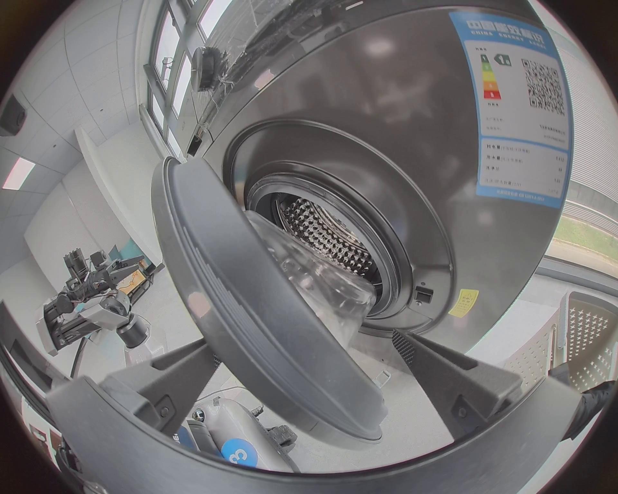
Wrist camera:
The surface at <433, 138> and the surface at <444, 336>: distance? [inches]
10.0 inches
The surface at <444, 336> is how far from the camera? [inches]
7.1 inches
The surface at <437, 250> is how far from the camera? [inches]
4.8 inches
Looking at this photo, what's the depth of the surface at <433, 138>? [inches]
2.9 inches
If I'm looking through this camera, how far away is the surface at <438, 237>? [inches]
4.5 inches
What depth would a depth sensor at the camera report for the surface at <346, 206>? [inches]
6.5 inches
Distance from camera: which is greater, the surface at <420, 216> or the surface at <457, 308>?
the surface at <457, 308>
